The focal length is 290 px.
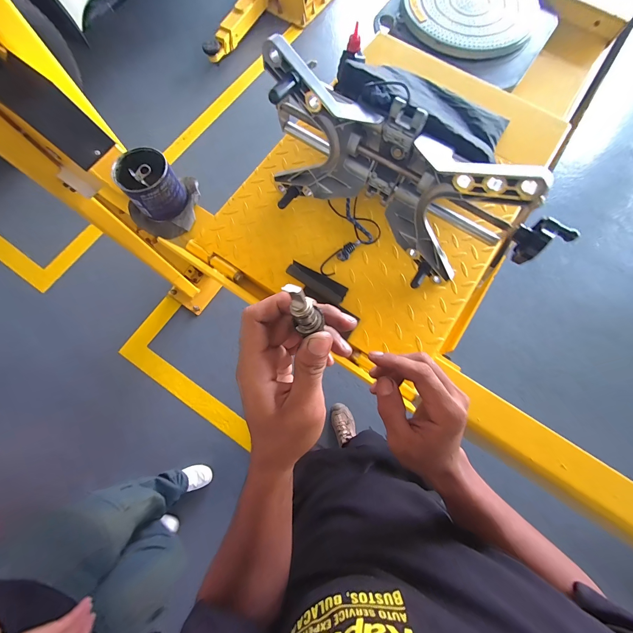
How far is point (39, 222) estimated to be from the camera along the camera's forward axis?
5.685ft

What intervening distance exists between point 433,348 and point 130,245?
989 mm

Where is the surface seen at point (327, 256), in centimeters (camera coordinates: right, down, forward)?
(2.1, -11.4, 54.7)

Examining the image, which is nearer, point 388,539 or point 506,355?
point 388,539

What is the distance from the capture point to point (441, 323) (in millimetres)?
513

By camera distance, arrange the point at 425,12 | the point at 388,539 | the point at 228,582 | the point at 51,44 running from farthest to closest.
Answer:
the point at 51,44 → the point at 425,12 → the point at 388,539 → the point at 228,582

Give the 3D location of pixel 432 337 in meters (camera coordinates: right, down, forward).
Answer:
(0.205, 0.037, 0.507)

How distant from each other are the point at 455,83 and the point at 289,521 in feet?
3.019

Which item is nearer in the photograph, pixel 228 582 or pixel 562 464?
pixel 228 582

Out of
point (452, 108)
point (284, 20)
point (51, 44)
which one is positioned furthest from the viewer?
point (284, 20)

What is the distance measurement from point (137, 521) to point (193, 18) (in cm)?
260.5

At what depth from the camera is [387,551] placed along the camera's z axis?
0.295 meters

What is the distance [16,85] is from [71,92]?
0.091 meters

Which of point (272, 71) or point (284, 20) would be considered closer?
point (272, 71)

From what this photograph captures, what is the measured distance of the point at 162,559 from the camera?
0.865m

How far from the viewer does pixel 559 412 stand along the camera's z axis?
161.6 cm

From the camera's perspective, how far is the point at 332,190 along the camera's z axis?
0.521 meters

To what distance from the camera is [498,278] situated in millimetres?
1592

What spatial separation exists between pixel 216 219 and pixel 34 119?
46.4cm

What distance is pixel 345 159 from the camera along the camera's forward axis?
0.499 metres

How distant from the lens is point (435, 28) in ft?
2.304

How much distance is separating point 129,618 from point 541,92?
5.669 feet

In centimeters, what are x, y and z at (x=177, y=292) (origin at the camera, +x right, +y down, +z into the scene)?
(-74.5, -12.6, 154.0)
